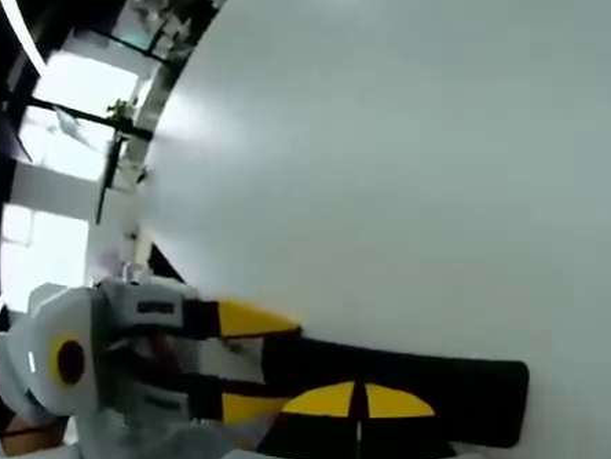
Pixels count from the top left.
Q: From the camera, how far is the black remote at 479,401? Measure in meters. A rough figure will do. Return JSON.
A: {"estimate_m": 0.08}
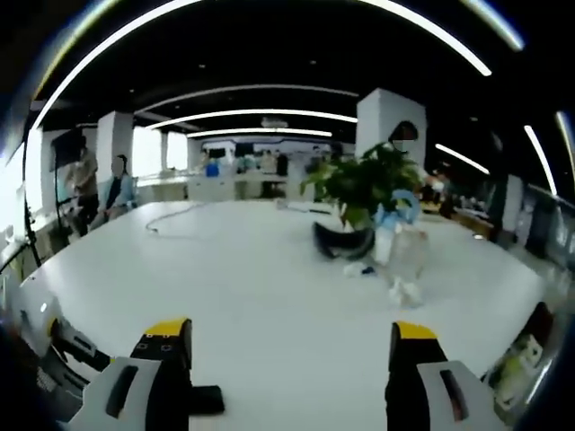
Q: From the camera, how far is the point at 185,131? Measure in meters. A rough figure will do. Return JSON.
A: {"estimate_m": 4.67}
